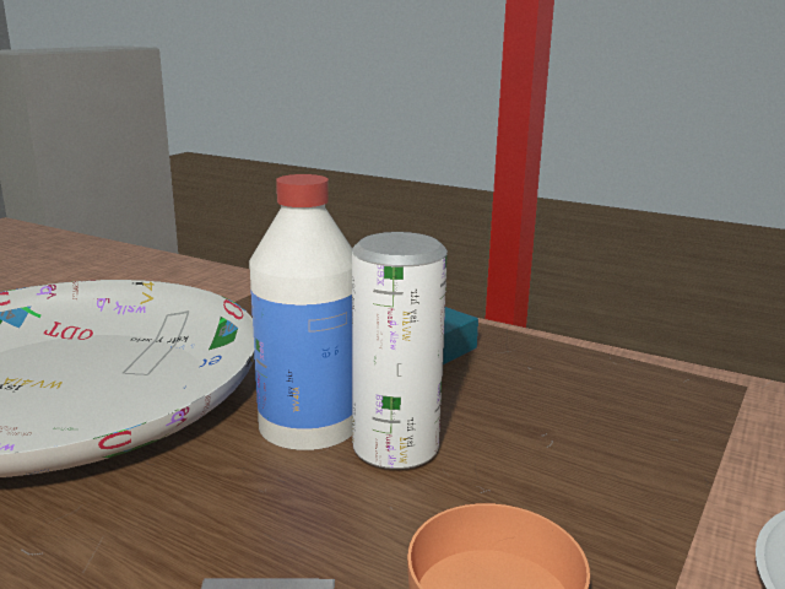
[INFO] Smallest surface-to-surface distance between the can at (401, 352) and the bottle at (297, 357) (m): 0.006
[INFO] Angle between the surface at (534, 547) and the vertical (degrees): 8
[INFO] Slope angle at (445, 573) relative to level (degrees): 0
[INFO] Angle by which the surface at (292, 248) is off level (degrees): 58
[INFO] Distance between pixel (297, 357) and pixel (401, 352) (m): 0.068
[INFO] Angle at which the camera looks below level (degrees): 21
